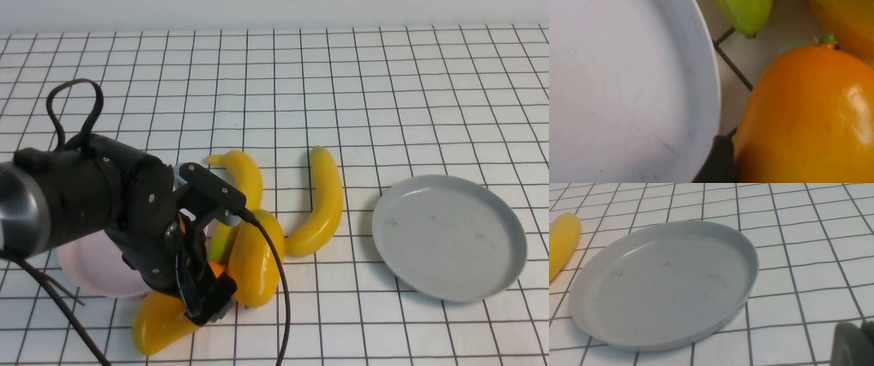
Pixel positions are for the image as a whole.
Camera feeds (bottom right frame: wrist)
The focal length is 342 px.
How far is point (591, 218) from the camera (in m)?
0.497
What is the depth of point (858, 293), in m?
0.316
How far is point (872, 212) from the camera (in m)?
0.410
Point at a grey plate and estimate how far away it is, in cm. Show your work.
Position in the image: (662, 283)
Edges: (568, 302), (758, 271)
Size in pixels = sqrt((758 - 568)**2 + (302 - 271)**2) = 193 px
Physical size ~ 18.8 cm
Depth = focal length * physical size / size in pixels = 342 * 18.8 / 193 = 33.3 cm
